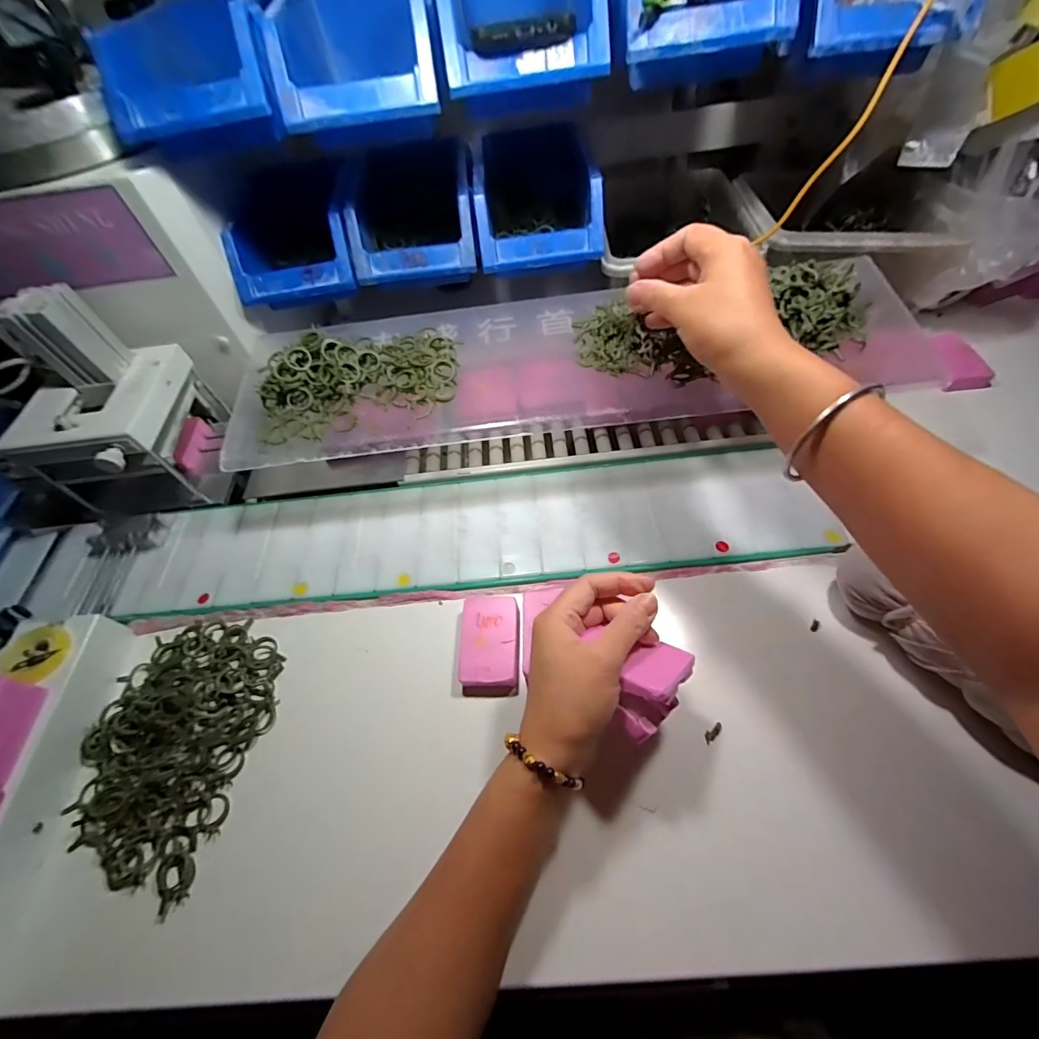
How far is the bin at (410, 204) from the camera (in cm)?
48.6
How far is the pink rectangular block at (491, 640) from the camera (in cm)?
37.6
